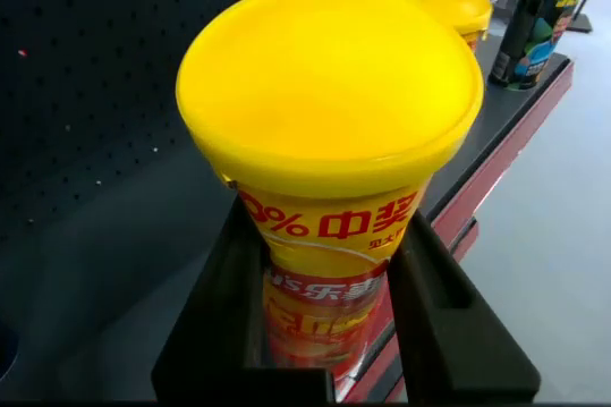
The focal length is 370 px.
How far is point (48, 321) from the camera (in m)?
0.315
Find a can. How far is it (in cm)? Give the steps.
Position in the image: (548, 20)
Edges: (506, 29), (553, 49)
Size in pixels = sqrt((553 - 506)^2 + (49 - 29)^2) = 51 px
Real size ≈ 6.9 cm
Distance = focal length * real size / size in pixels = 370 * 6.9 / 51 = 50.1 cm
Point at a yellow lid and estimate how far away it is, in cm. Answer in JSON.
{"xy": [467, 23], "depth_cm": 22.6}
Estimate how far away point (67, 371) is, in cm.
28.6
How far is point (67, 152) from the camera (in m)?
0.368
